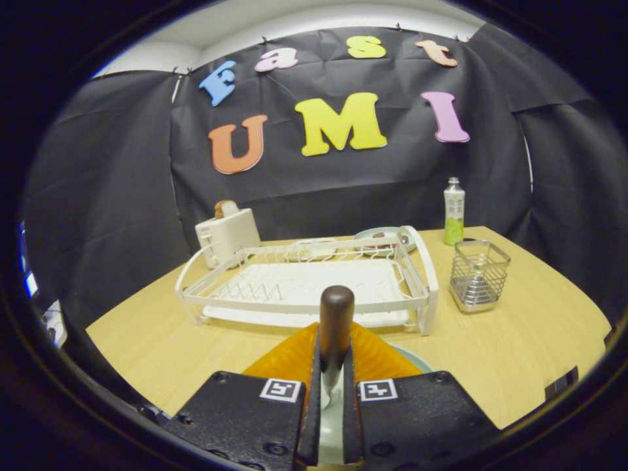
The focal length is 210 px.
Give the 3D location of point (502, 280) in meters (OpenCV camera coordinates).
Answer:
(0.261, 0.072, 0.199)

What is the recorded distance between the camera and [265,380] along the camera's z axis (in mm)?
64

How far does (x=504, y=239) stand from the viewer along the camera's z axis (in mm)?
438

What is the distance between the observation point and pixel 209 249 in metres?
0.541

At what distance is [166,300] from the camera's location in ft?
1.342

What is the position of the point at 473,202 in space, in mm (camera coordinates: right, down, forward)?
(643, -163, 670)

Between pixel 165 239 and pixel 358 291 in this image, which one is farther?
pixel 165 239

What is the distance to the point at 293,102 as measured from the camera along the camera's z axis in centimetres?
71.5

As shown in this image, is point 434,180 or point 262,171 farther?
point 262,171

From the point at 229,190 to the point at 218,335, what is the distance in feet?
2.479

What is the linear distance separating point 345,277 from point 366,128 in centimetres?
65.2

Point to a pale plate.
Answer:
[417,359]

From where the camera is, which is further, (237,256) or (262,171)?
(262,171)

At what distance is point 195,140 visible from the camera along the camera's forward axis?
0.829 meters

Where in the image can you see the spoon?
[336, 327]

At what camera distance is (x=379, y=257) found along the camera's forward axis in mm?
500

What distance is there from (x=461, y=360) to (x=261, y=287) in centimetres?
38.9

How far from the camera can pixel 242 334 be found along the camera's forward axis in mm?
282

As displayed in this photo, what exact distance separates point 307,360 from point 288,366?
0.038 ft
